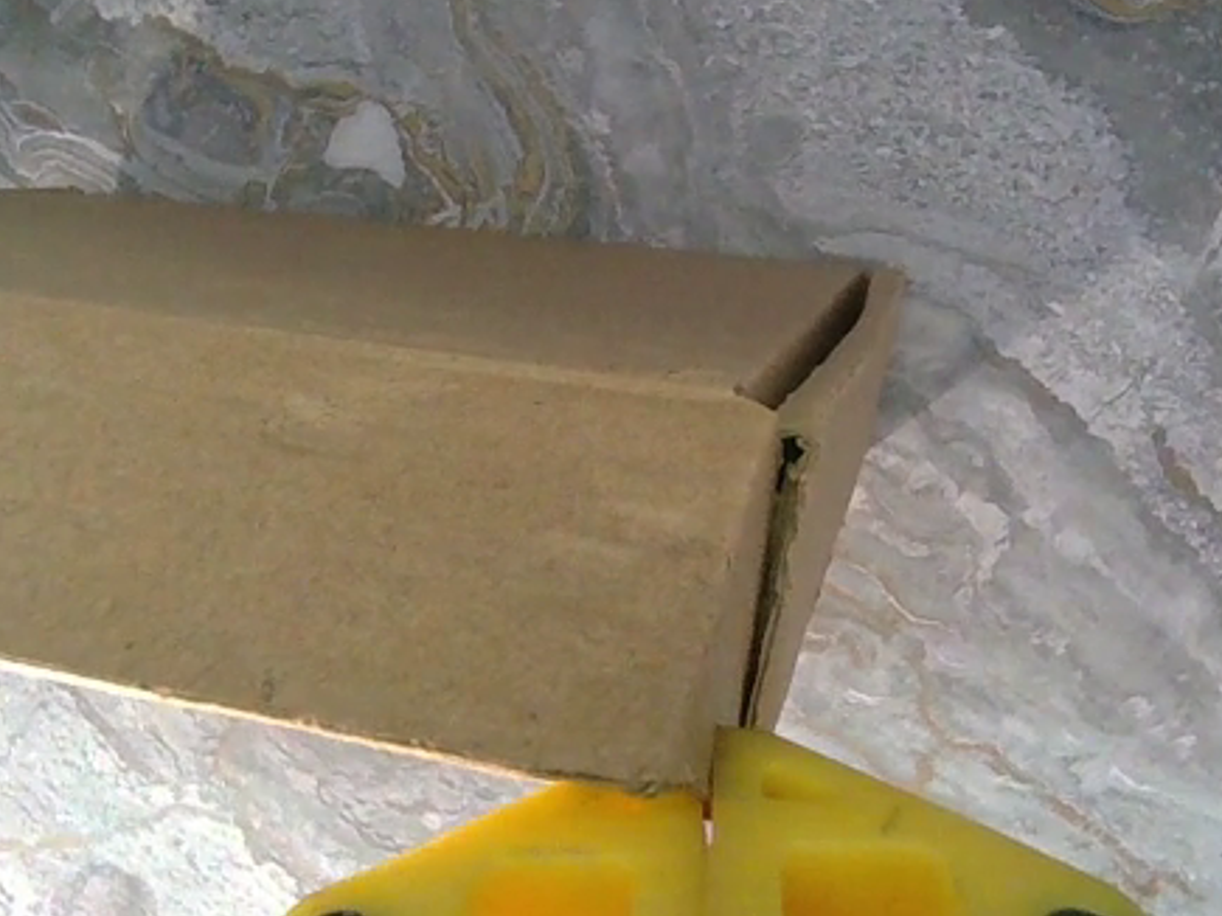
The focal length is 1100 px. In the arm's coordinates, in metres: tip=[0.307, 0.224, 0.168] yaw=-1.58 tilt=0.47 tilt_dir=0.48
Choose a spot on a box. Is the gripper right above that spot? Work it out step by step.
Box: at (476, 495)
Spot straight below the gripper: (862, 520)
Error right in the image: about -0.018 m
Error up in the image: about 0.026 m
Image right, in the arm's axes = (cos(yaw), sin(yaw)) = (cos(-1.58), sin(-1.58)) = (-0.009, -1.000)
Image up, in the arm's axes = (-sin(yaw), cos(yaw)) = (1.000, -0.009)
Move = error right * image right + error up * image up = -0.018 * (-0.009, -1.000) + 0.026 * (1.000, -0.009) = (0.026, 0.018) m
New position = tip + move = (0.307, 0.224) + (0.026, 0.018) = (0.333, 0.242) m
Length of the move = sqrt(0.026^2 + 0.018^2) = 0.032 m
Lined up (within 0.02 m)? 0.032 >= 0.02, so no
